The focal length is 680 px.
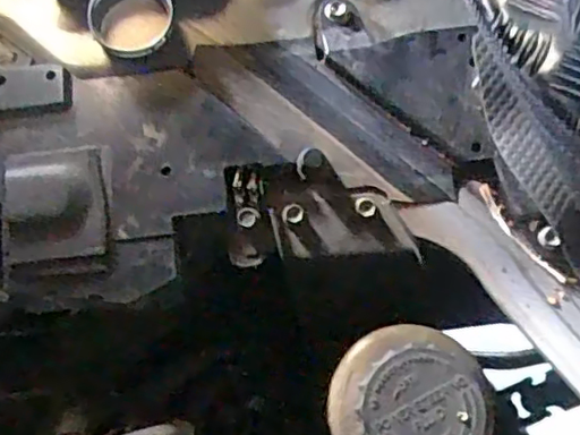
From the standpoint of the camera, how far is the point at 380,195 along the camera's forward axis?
0.392 meters

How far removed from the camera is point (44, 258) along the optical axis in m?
0.372

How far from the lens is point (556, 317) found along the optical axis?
1.234 ft

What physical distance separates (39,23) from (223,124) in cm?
14.5

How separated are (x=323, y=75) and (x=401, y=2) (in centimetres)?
7.9

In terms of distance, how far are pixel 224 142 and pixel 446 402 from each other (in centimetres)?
18.4

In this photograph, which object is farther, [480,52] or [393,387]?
[480,52]

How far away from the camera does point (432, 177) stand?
1.306 feet

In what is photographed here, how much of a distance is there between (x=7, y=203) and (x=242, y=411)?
22.7 centimetres

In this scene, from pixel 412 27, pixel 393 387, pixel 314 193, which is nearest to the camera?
pixel 393 387

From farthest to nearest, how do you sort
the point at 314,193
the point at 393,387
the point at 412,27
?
1. the point at 412,27
2. the point at 314,193
3. the point at 393,387

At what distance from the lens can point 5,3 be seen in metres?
0.434

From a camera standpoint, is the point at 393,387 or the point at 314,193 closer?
the point at 393,387

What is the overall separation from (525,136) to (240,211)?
0.535 feet

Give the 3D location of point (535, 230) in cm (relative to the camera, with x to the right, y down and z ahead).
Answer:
(13.5, 0.7, 38.4)

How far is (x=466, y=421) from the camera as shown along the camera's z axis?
0.356 meters

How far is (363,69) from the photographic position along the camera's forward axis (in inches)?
15.84

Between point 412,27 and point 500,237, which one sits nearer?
point 500,237

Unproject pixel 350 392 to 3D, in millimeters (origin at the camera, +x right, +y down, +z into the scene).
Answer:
(32, 94, 374)

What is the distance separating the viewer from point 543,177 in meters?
0.374

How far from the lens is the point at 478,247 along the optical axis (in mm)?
388

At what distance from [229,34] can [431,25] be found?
0.131 meters

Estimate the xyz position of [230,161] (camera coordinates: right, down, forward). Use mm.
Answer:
(-34, -32, 388)
